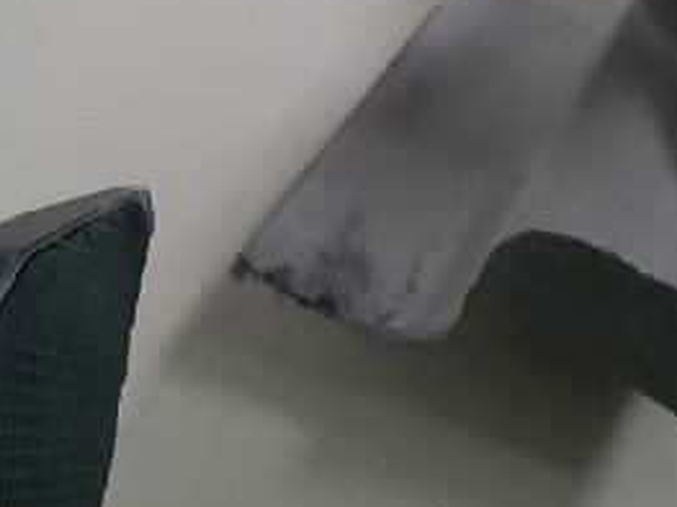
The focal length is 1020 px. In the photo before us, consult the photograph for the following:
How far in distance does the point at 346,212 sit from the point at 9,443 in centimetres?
21.5

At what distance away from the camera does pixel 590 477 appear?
0.761ft

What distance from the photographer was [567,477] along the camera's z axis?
233 mm

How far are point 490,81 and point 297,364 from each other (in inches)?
4.34

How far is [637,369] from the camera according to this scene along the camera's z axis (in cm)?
21.3

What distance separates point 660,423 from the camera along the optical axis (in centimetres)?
23.7

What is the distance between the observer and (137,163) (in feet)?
1.019

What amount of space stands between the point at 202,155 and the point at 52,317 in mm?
233

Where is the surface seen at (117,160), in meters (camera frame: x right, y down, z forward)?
(-0.067, -0.029, 0.313)

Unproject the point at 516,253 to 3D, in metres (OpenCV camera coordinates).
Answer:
(0.036, 0.000, 0.209)

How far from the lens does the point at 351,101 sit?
316 mm

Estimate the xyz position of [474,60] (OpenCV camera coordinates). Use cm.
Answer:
(4.2, -6.1, 31.4)

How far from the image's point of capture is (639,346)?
0.686ft

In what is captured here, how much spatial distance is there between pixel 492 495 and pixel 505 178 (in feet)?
0.303

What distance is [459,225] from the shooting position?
27.7 centimetres

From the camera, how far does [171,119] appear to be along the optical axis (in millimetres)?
322

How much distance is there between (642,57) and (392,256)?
8.4cm
